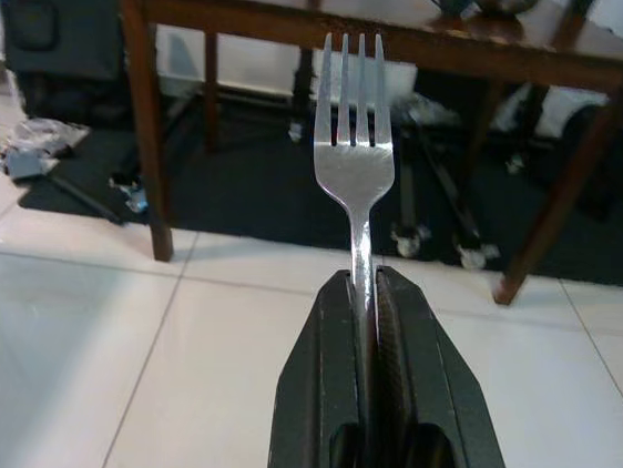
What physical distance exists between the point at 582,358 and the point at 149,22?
1182 millimetres

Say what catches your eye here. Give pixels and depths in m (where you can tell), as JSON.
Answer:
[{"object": "dark wooden table", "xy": [400, 19]}, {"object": "silver fork", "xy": [355, 154], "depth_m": 0.128}]

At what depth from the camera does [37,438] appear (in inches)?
31.84

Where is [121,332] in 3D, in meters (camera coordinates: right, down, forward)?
(-0.415, 0.214, 0.984)

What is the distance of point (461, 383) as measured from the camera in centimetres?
7.2

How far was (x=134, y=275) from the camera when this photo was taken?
1113mm

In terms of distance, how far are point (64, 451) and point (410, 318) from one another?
3.026ft

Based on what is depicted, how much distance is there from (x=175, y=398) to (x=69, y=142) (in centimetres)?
102.2

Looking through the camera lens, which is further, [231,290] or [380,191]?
[231,290]

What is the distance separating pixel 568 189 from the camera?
93.7 centimetres

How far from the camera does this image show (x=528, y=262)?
106.1 centimetres

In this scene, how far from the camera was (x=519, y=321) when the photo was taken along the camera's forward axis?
1140mm

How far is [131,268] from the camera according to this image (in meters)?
1.13

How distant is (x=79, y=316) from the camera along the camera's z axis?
1.00 metres

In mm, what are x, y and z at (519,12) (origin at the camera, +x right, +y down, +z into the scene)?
(429, -456, 915)

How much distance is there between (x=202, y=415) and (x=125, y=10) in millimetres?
752

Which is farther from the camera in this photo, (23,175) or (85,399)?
(23,175)

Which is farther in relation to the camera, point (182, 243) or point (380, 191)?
point (182, 243)
